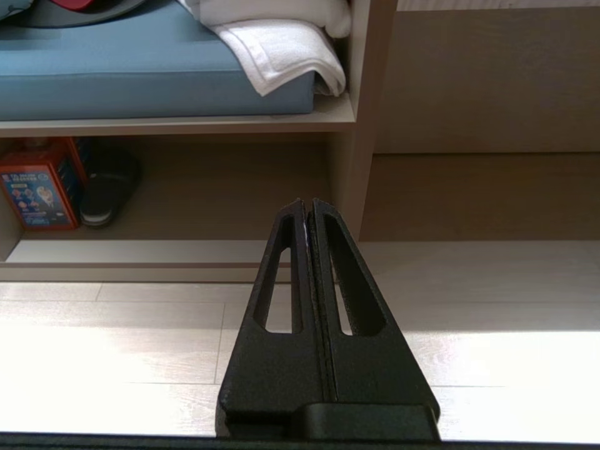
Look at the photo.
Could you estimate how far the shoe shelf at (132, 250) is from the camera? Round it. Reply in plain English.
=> About 37 in from the camera.
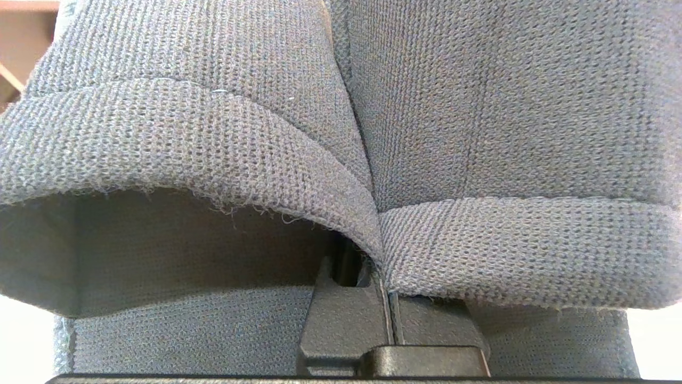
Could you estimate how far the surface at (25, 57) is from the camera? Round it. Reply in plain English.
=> About 24 in from the camera.
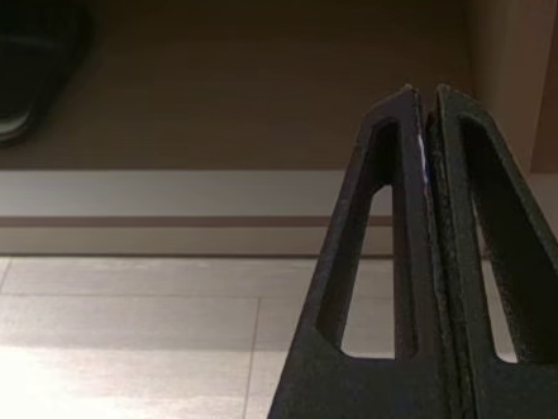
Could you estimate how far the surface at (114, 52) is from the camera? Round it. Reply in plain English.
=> About 45 in from the camera.
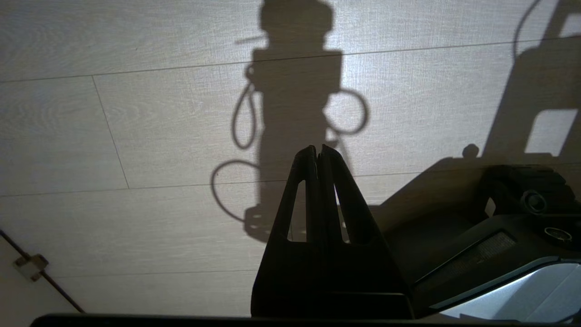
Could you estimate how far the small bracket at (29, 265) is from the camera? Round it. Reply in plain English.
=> About 23 in from the camera.
